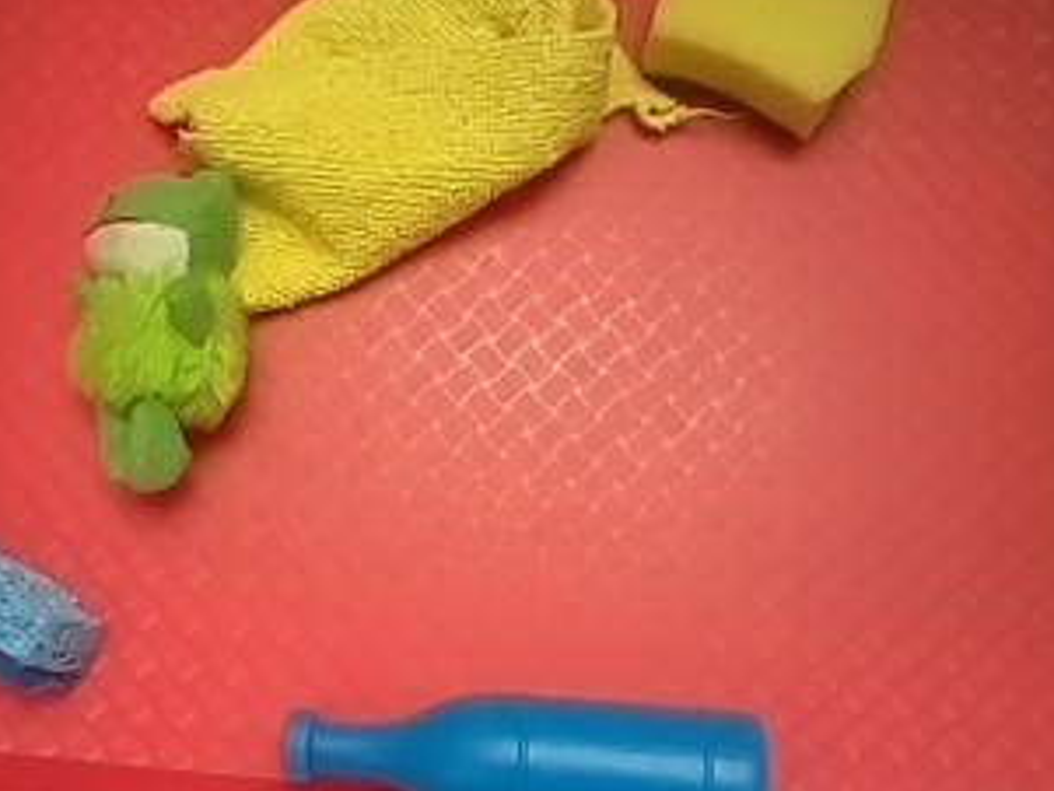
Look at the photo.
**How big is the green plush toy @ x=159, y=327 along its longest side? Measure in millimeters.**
~77 mm

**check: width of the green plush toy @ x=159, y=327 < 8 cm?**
yes

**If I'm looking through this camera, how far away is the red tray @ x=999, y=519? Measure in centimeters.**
~29.2 cm

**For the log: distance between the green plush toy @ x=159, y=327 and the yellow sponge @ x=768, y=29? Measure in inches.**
~6.6 in

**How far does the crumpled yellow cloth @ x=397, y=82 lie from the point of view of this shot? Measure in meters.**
~0.287 m

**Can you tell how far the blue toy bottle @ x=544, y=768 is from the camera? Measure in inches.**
~10.3 in

